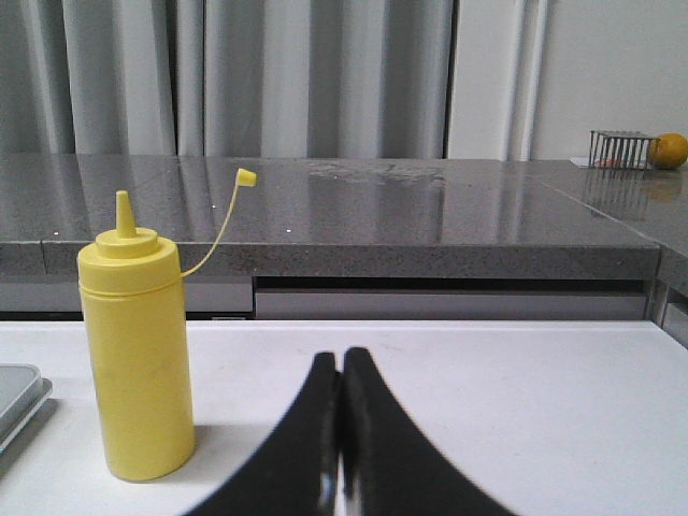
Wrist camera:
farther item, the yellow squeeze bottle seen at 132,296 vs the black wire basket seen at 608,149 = The black wire basket.
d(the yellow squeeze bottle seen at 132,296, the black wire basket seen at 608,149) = 99.8 centimeters.
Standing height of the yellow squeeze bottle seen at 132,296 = 17.3 centimeters.
